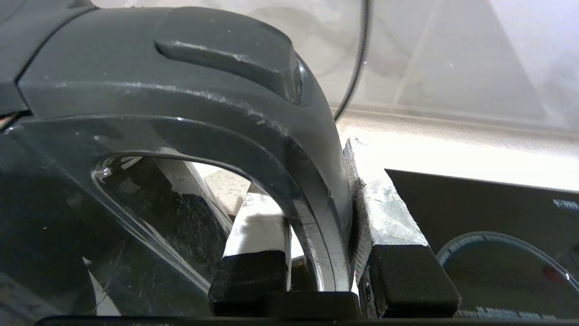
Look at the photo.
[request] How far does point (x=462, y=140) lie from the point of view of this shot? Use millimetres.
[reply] 445
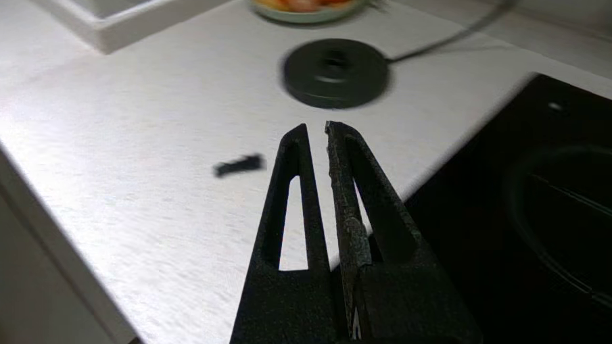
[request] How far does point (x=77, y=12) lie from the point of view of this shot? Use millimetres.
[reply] 441
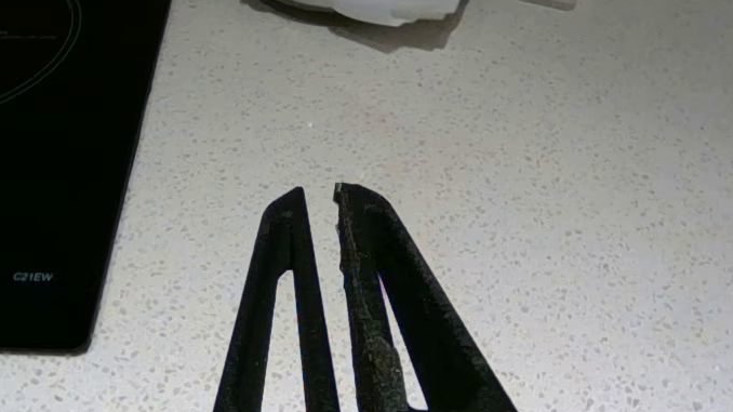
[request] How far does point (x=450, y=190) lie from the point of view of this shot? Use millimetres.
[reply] 412
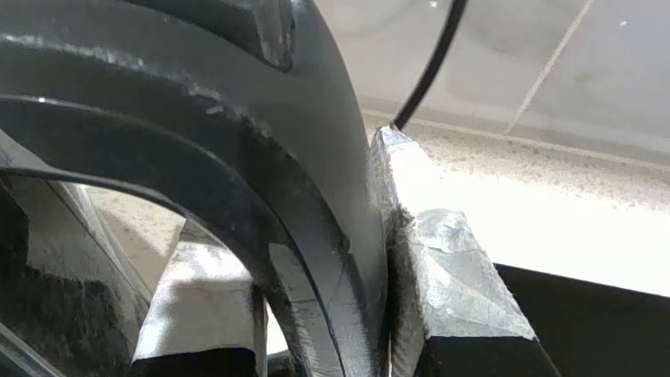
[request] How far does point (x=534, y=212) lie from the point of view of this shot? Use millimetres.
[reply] 407
